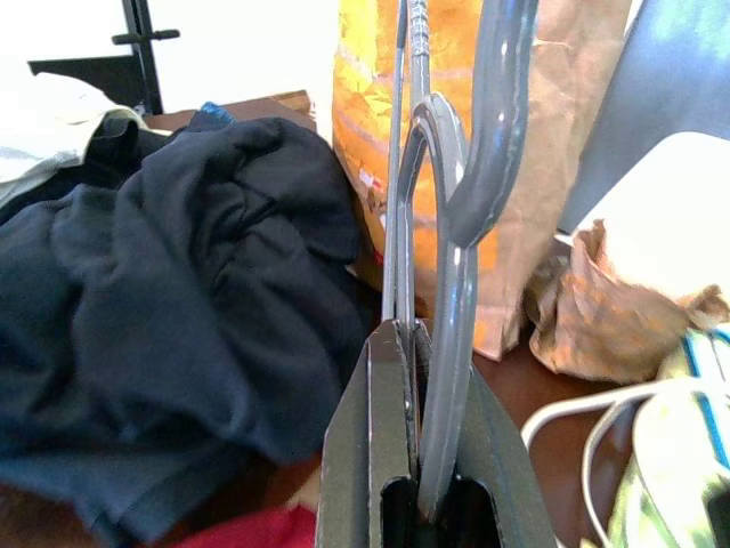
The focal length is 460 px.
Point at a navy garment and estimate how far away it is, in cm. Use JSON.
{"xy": [184, 330], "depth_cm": 21.6}
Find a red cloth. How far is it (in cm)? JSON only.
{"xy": [280, 528], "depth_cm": 24.1}
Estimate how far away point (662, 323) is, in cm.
32.2
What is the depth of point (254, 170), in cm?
32.3
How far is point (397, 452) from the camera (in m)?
0.067
